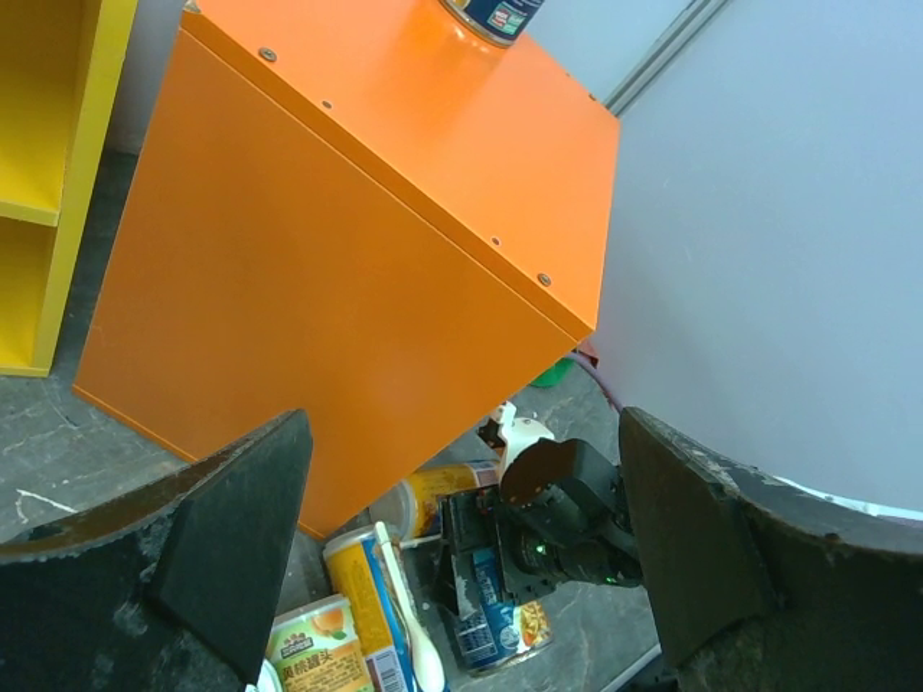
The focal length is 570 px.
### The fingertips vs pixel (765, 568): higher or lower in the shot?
higher

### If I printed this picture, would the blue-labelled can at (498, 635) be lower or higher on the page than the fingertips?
lower

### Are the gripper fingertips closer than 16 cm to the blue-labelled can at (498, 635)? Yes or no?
no

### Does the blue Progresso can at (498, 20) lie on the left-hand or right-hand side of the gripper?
right

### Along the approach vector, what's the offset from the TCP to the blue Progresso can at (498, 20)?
roughly 15.1 in

